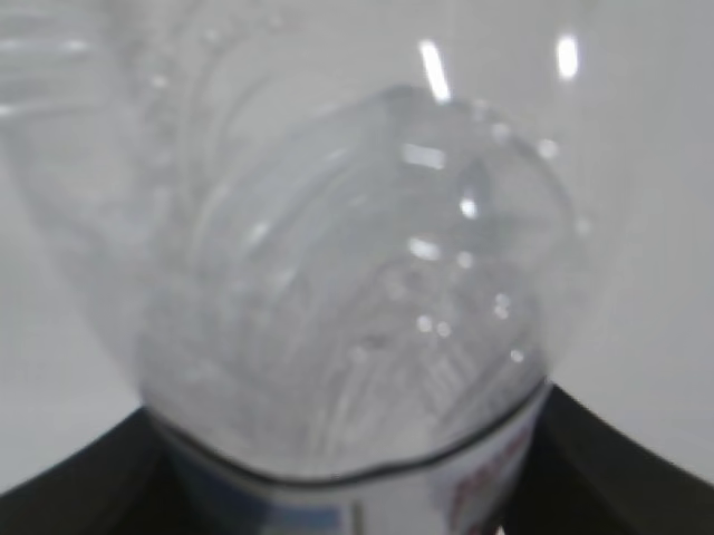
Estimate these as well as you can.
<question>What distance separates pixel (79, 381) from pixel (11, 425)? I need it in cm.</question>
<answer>5.2 cm</answer>
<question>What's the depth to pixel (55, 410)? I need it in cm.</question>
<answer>36.2 cm</answer>
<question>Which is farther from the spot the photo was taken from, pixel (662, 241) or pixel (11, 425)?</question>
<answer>pixel (11, 425)</answer>
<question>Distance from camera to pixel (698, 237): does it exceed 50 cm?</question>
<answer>nope</answer>
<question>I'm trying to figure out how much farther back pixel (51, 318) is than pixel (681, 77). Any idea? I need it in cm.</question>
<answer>5.8 cm</answer>
